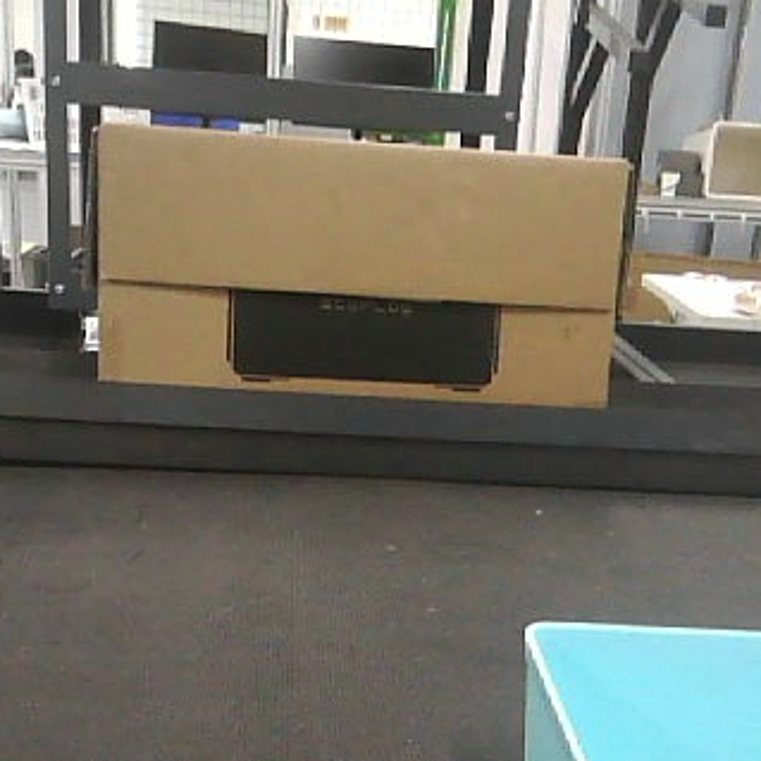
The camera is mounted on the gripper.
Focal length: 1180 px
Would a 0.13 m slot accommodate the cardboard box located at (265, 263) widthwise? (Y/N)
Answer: N.
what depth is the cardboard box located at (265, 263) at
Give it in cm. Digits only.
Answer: 102.6
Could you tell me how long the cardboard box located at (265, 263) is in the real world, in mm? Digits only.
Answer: 455
